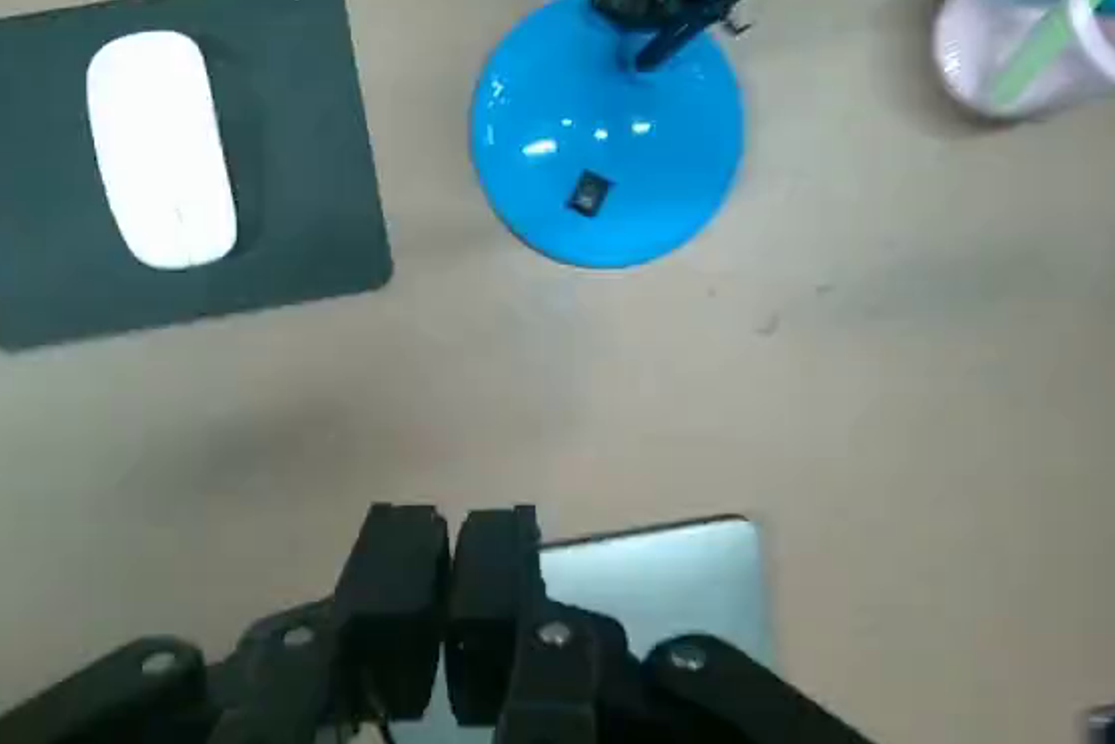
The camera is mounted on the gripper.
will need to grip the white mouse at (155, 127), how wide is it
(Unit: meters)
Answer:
0.056 m
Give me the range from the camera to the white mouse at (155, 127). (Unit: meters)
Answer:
0.363 m
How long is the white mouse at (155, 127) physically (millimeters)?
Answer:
110 mm
